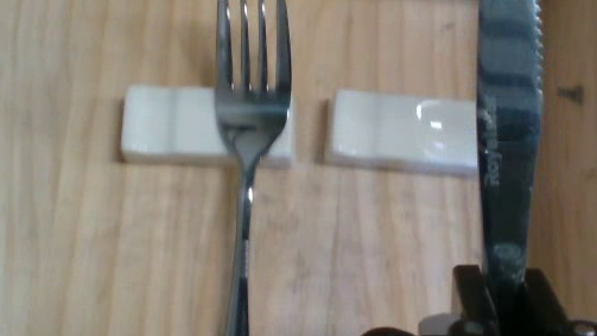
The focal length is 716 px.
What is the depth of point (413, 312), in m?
0.328
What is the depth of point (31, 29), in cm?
33.5
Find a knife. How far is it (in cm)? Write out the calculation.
Pixel: (508, 132)
Edge pixels: (478, 118), (540, 118)
Span in pixels = 540 - 478 = 62 px
True span ≈ 1.4 cm
Depth = focal length · true span / span in pixels = 716 · 1.4 / 62 = 16.2 cm
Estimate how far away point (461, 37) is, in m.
0.358
